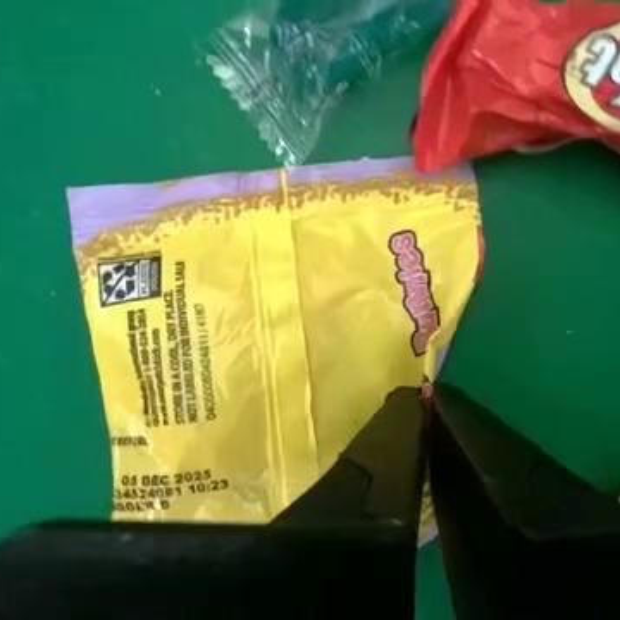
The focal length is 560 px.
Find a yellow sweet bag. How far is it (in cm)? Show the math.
Position in the image: (279, 281)
Edge pixels: (97, 361), (454, 327)
Span in pixels = √((454 − 97)² + (361 − 327)²) = 359 px
Real span ≈ 6.4 cm
Distance from the camera = focal length × real span ÷ span in pixels = 560 × 6.4 ÷ 359 = 10.0 cm
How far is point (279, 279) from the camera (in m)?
0.099
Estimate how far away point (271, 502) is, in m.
0.099
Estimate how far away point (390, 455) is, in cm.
7.4
